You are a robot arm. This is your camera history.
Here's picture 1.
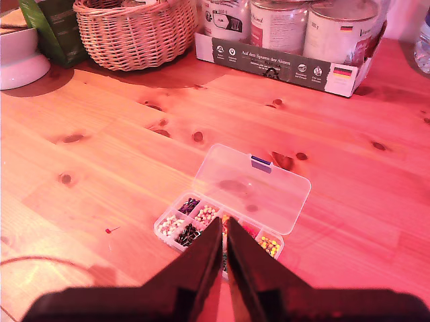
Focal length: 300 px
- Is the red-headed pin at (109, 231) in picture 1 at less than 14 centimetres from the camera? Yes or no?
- no
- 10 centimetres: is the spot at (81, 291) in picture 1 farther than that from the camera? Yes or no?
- no
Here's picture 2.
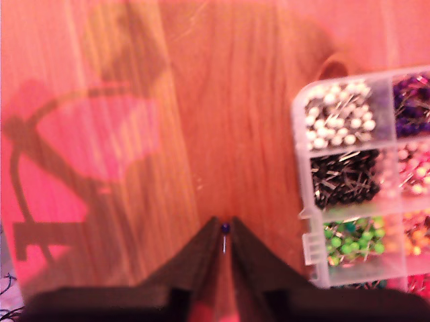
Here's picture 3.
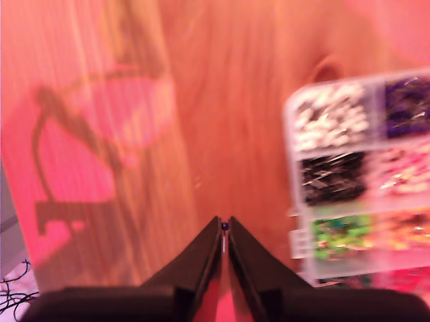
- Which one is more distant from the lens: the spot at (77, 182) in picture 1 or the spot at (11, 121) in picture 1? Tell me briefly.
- It would be the spot at (11, 121) in picture 1.
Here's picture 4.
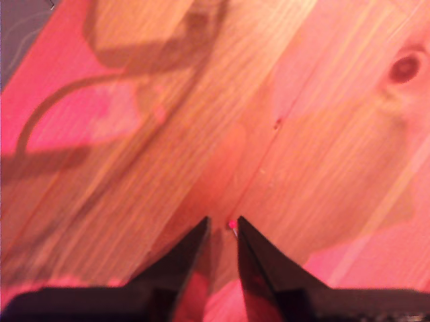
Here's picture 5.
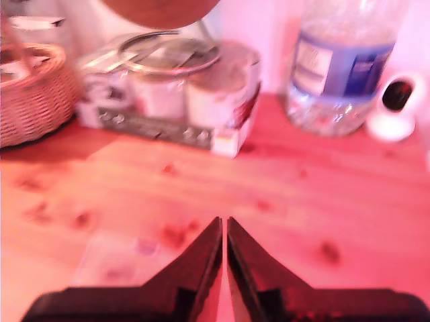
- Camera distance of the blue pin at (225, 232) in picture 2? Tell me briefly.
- Approximately 13.3 centimetres.
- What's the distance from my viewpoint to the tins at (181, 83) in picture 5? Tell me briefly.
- It's roughly 49.0 centimetres from the lens.
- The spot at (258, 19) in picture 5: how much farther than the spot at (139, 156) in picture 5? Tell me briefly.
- Something like 9.3 centimetres.
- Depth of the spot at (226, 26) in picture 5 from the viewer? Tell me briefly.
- Depth: 63.6 centimetres.
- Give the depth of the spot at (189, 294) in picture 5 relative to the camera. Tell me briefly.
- Estimated at 6.7 centimetres.
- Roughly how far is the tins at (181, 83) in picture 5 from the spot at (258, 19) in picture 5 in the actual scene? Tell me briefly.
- 24.5 centimetres
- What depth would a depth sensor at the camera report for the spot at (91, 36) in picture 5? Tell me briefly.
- 73.4 centimetres, roughly.
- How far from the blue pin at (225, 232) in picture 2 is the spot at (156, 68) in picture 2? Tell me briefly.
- Just about 7.5 centimetres.
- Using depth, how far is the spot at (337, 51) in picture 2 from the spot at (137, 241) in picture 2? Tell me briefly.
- Estimated: 11.6 centimetres.
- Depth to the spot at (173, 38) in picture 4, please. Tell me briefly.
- The depth is 13.0 centimetres.
